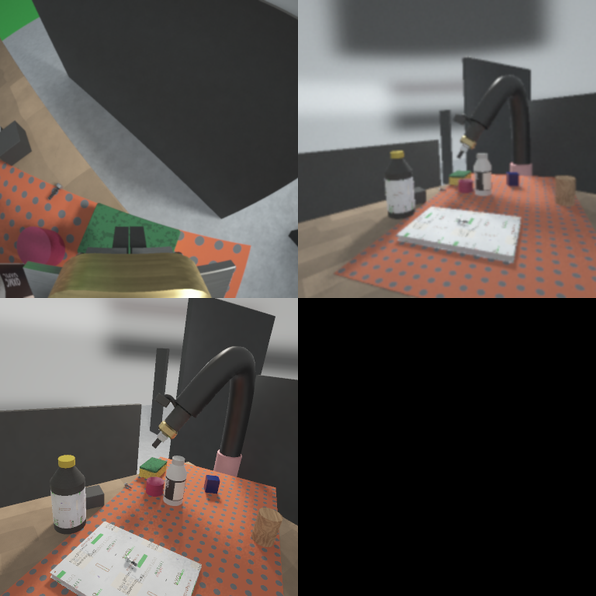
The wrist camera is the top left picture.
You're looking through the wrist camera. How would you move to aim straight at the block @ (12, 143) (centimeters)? 16.7 centimeters left, then 5.2 centimeters up
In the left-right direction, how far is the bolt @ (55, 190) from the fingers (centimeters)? 9.3 centimeters left
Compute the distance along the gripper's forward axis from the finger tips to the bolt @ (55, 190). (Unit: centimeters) 11.0 centimeters
